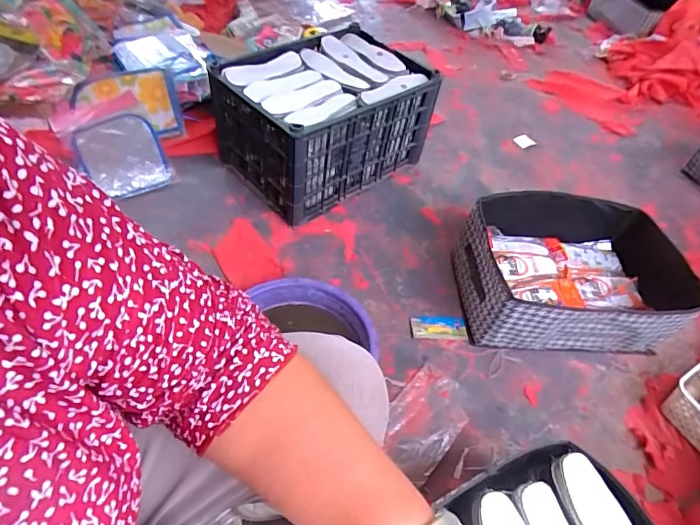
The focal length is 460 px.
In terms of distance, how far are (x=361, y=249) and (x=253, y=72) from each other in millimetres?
538

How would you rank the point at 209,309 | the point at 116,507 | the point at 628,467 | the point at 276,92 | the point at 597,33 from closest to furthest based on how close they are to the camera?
1. the point at 116,507
2. the point at 209,309
3. the point at 628,467
4. the point at 276,92
5. the point at 597,33

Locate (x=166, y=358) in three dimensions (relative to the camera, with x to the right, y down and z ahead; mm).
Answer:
(-112, 58, 277)

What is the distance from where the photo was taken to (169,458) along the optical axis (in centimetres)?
39.8

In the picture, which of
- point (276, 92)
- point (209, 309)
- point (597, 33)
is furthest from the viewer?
point (597, 33)

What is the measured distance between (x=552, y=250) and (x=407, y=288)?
369 mm

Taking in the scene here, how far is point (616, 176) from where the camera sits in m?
1.50

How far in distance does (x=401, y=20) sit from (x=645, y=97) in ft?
3.70

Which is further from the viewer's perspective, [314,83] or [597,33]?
[597,33]

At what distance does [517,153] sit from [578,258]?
55.5 cm

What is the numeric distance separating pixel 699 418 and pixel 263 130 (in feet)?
3.58

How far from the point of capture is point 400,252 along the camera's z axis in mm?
1160

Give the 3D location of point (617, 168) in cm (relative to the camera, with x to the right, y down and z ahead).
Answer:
(88.8, -31.3, 151.5)

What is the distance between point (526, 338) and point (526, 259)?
0.753 ft

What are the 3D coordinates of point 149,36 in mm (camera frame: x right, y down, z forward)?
(-704, -791, 1600)

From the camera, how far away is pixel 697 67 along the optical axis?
1869 mm

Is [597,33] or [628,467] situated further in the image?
[597,33]

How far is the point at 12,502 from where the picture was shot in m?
0.20

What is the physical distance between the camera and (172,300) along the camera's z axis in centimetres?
28.4

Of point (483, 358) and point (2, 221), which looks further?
point (483, 358)

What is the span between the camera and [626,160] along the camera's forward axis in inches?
59.93

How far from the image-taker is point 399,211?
1261 mm

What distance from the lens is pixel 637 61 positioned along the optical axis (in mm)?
1933
